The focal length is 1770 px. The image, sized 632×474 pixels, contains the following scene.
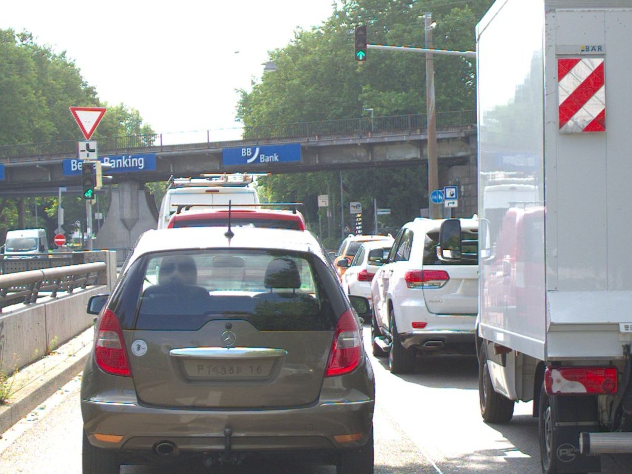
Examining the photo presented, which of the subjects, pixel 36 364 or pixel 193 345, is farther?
pixel 36 364

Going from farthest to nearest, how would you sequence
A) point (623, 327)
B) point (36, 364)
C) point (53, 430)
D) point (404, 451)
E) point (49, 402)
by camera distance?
point (36, 364), point (49, 402), point (53, 430), point (404, 451), point (623, 327)

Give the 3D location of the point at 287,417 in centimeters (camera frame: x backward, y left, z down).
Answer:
(-1017, 16, 103)

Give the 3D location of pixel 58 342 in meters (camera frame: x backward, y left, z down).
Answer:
(-20.66, 3.03, 1.22)

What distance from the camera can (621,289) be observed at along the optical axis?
973 cm

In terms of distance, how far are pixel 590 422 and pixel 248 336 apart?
2.14 metres

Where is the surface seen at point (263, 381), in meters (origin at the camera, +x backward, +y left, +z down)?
(-10.32, 0.31, 0.84)

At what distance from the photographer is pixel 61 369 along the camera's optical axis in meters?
18.3

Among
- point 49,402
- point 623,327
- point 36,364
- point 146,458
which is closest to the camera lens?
point 623,327

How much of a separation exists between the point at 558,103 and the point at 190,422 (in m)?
2.75

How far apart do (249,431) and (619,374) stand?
2110 mm

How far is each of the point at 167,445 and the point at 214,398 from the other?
0.38 meters

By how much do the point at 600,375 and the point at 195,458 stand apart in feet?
8.13

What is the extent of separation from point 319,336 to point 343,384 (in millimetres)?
307

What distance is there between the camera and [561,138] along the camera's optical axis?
971cm

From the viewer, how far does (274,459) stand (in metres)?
10.2

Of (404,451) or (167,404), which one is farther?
(404,451)

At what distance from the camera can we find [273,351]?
33.4 ft

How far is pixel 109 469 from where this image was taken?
1039cm

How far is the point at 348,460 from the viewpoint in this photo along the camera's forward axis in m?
10.5

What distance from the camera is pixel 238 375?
33.5ft

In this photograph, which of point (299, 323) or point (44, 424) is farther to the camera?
point (44, 424)

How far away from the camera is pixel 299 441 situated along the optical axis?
10152 millimetres
